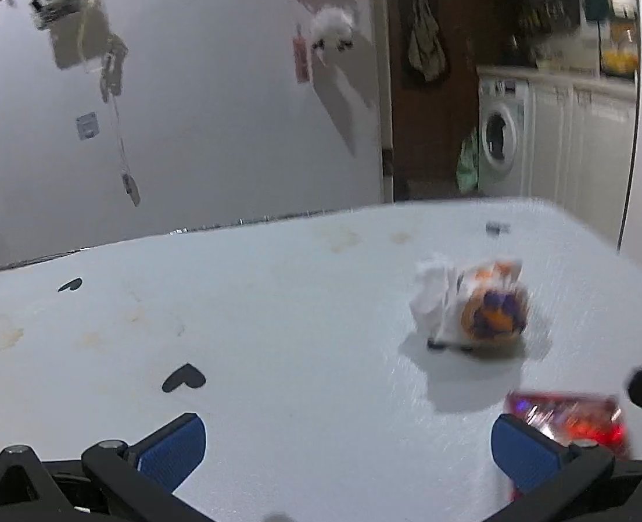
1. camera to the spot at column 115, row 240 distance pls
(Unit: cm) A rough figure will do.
around 101 centimetres
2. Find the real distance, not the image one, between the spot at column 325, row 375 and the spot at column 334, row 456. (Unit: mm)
around 58 millimetres
